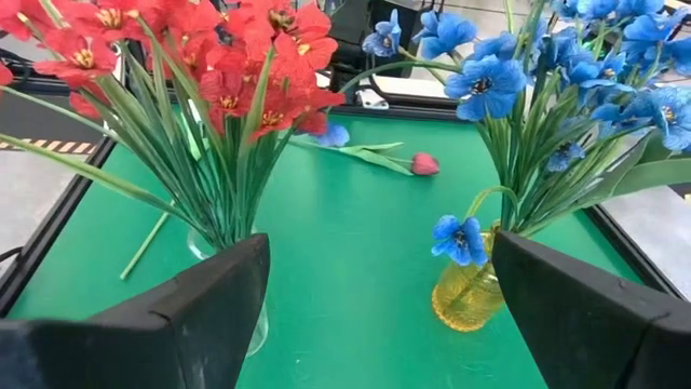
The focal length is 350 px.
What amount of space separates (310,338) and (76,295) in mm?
237

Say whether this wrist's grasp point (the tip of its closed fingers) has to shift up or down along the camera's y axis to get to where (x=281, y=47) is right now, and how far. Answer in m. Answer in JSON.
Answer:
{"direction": "up", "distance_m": 0.082}

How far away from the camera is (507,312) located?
391 mm

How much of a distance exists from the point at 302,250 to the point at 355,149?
22.1 centimetres

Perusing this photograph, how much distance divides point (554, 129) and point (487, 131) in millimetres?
43

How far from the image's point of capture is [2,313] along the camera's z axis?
319mm

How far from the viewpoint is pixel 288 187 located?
498mm

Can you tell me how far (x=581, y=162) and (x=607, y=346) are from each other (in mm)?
201

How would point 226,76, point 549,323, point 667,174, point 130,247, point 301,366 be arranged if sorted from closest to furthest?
1. point 549,323
2. point 226,76
3. point 667,174
4. point 301,366
5. point 130,247

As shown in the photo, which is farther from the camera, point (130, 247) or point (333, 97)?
point (130, 247)

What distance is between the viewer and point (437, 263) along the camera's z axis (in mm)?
432

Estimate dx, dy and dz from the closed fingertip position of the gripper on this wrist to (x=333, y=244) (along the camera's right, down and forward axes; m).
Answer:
(-0.026, 0.044, 0.323)

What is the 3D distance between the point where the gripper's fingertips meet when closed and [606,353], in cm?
6.0

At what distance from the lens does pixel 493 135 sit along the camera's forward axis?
24.5 cm

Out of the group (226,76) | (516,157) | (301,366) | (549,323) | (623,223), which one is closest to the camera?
(549,323)

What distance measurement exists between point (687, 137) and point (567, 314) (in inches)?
6.99

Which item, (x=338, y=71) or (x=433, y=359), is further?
(x=338, y=71)

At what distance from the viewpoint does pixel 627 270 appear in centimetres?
46.1

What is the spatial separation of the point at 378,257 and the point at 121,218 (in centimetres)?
31.6

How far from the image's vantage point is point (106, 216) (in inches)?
16.47

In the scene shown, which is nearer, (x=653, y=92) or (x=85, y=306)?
(x=653, y=92)

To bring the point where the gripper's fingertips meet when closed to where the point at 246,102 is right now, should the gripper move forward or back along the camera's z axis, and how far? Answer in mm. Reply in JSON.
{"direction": "forward", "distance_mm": 53}

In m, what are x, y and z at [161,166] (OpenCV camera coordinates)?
(-0.103, -0.015, 0.193)

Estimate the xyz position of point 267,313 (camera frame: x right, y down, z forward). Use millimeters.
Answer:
(-80, 122, 354)

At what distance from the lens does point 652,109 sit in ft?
0.610

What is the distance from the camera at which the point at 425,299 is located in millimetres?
390

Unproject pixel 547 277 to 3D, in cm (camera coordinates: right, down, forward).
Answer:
(4.7, 1.9, 8.1)
